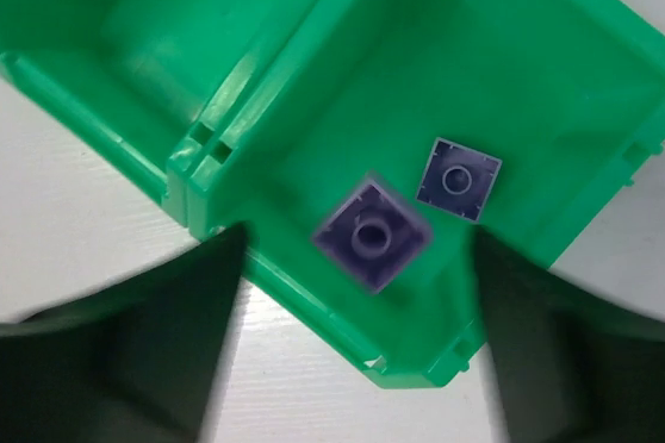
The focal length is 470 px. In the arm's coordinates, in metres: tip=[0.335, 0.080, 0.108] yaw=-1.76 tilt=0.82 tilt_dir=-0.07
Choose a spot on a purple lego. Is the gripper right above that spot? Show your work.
Purple lego: pixel (373, 236)
Spot straight below the gripper: (385, 206)
Error right in the image: about -0.006 m
Error up in the image: about -0.014 m
Image right, in the arm's axes = (cos(yaw), sin(yaw)) = (cos(-1.76), sin(-1.76)) = (-0.188, -0.982)
Image up, in the arm's axes = (-sin(yaw), cos(yaw)) = (0.982, -0.188)
Move = error right * image right + error up * image up = -0.006 * (-0.188, -0.982) + (-0.014) * (0.982, -0.188) = (-0.013, 0.009) m
New position = tip + move = (0.335, 0.080) + (-0.013, 0.009) = (0.322, 0.089) m
Distance to move = sqrt((-0.013)^2 + 0.009^2) = 0.016 m
Lined up (within 0.02 m)? 0.016 < 0.02, so yes
